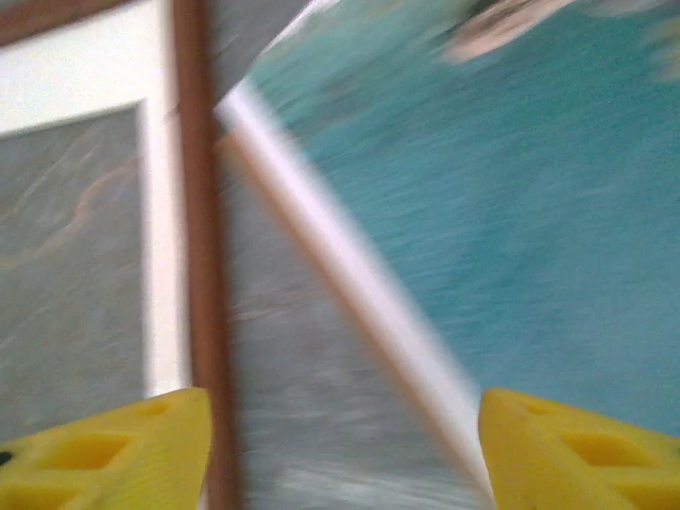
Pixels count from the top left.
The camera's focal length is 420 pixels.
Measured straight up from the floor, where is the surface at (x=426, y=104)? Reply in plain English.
Relative to the floor, the height of the surface at (x=426, y=104) is 0.000 m.
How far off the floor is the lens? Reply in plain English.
The camera is 0.173 m above the floor.
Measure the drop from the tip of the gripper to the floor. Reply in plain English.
To bring its tips level with the floor, the hand must descend 0.087 m.
